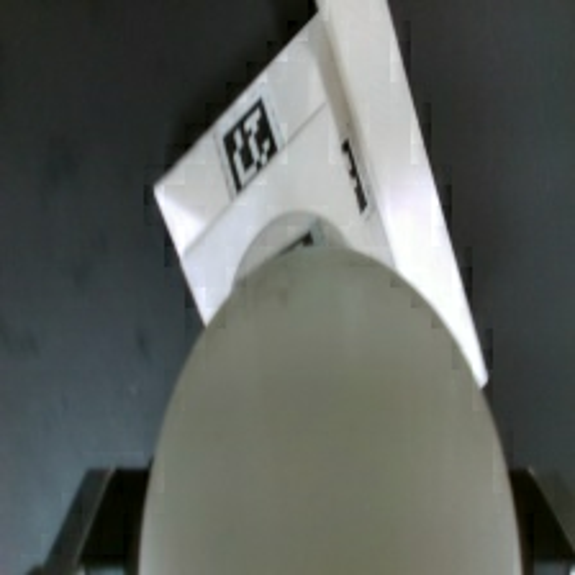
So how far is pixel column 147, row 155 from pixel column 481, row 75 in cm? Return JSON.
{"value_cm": 15.9}
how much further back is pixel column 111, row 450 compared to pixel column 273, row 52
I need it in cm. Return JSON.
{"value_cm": 2.8}
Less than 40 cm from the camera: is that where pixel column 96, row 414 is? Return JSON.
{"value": true}
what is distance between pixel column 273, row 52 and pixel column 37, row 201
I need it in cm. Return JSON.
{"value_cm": 11.8}
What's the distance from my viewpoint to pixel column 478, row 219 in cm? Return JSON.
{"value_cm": 20.3}
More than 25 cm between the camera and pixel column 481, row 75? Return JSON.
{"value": false}
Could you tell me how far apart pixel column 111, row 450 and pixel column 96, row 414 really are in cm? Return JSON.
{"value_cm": 1.3}
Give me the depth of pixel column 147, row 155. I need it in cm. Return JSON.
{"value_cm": 19.1}
